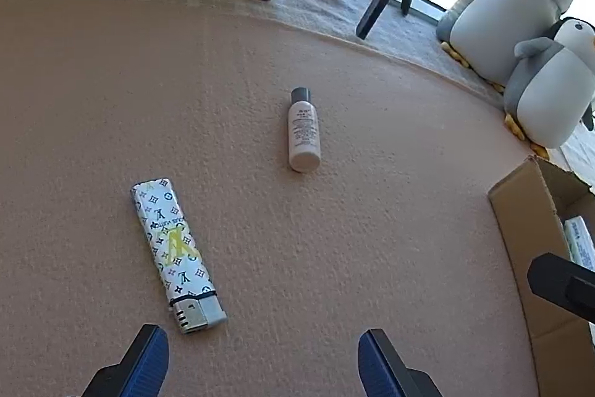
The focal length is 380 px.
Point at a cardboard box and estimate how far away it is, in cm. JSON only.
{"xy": [518, 206], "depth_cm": 29.6}
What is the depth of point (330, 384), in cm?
19.1
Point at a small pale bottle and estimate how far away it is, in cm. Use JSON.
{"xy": [302, 132], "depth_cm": 25.1}
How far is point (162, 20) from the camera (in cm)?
29.3
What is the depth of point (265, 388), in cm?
17.9
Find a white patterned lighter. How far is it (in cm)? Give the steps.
Pixel: (178, 256)
Edge pixels: (154, 263), (196, 246)
Span in pixels = sqrt((196 - 154)^2 + (263 - 246)^2) = 45 px
Actual span ≈ 2.3 cm
Depth = focal length * actual span / span in pixels = 380 * 2.3 / 45 = 19.4 cm
